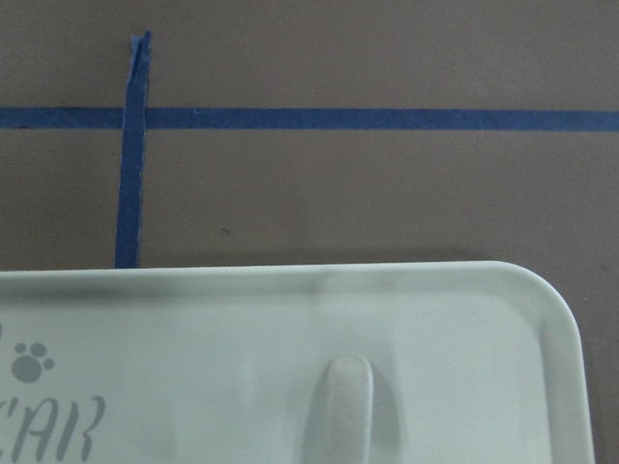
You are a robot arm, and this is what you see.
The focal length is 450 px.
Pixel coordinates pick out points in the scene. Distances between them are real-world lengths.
The direct distance between the spot at [72, 160] and the spot at [582, 76] works out to 0.233 meters.
The distance separating the spot at [402, 371] and the spot at [278, 310] is roughly 0.056 meters.
From the spot at [591, 26] to the spot at [472, 146] it is 0.087 meters.
Looking through the camera, the spot at [278, 310] is about 0.183 meters away.
The spot at [582, 76] lies at roughly 0.208 meters from the camera.
In this image, the depth of the spot at [402, 371] is roughly 0.180 meters.
The spot at [472, 146] lies at roughly 0.200 meters from the camera.
